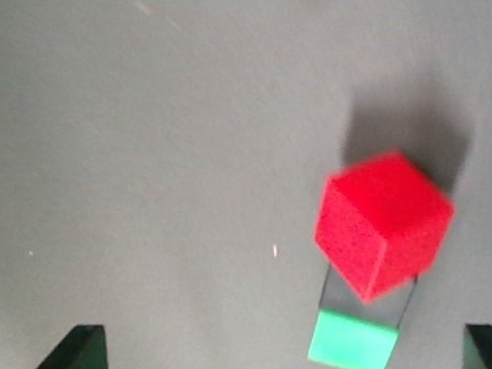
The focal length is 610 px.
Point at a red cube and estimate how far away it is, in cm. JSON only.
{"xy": [383, 215], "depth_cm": 21.2}
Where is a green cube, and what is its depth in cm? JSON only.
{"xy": [348, 343], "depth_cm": 26.7}
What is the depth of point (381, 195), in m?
0.220
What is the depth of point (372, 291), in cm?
21.7
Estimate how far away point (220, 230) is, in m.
0.293
